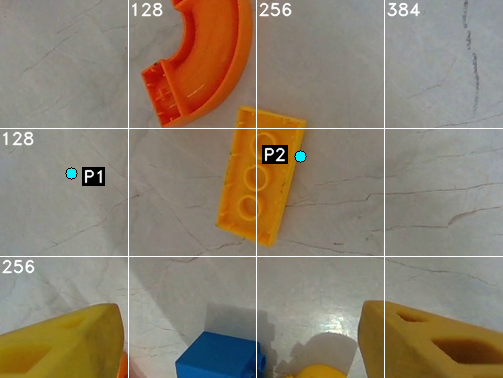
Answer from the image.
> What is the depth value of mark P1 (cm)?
24.3 centimeters
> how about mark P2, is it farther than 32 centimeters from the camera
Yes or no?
no
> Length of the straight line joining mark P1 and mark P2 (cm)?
16.6 centimeters
